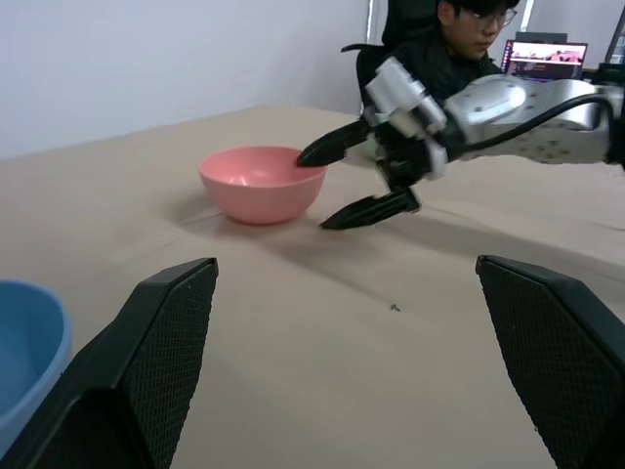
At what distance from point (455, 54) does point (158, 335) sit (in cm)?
105.4

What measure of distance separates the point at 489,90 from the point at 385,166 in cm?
10.7

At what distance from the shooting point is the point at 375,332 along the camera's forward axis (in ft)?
0.840

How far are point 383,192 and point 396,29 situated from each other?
2.321 ft

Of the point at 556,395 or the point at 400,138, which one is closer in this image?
the point at 556,395

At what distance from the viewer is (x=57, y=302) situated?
0.637 feet

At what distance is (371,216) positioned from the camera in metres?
0.339

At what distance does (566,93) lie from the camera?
0.969 ft

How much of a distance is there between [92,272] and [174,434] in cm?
28.9

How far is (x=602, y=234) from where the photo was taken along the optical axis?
15.13 inches

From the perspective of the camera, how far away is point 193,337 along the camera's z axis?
8.4 centimetres

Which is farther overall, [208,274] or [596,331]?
[208,274]

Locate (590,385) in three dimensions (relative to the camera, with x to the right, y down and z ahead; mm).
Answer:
(45, 25, 62)

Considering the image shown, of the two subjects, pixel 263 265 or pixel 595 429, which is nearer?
pixel 595 429

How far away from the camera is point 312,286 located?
0.301 m

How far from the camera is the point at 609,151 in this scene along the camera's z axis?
0.297m

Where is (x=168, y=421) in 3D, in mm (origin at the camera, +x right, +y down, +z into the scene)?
(-26, 34, 69)

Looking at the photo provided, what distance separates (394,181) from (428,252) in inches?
2.83

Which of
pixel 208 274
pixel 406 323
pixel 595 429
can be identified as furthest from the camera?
pixel 406 323

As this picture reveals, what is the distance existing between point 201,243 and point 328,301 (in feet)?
0.466

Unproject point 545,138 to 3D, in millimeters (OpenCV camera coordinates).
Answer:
(186, -78, 305)

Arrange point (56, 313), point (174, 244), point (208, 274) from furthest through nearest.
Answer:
point (174, 244) > point (56, 313) > point (208, 274)

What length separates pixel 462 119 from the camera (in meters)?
0.311
